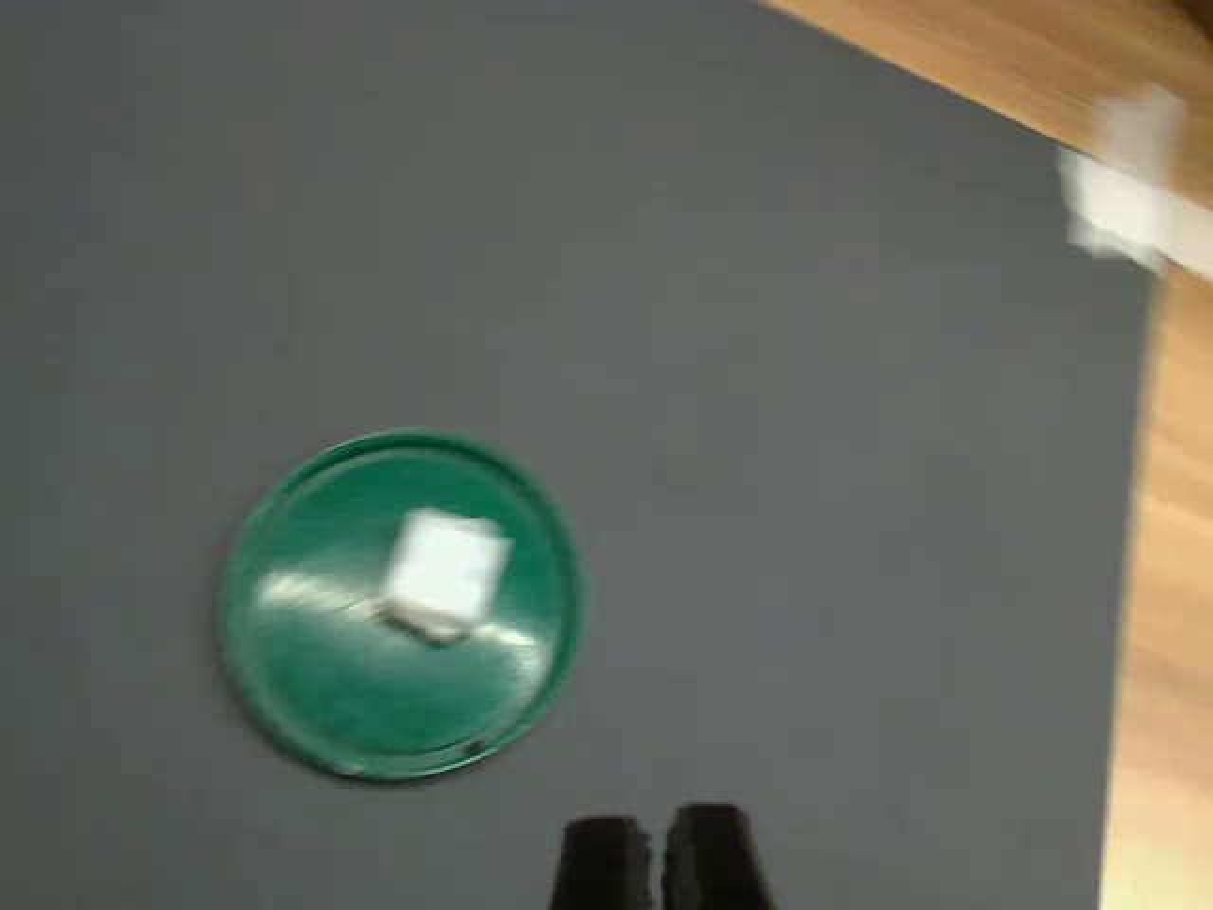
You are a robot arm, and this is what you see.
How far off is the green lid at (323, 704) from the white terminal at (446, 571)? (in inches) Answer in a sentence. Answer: It's about 1.7 inches.
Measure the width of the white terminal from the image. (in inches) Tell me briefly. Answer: Looks like 1.1 inches.
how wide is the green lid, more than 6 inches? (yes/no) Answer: No.
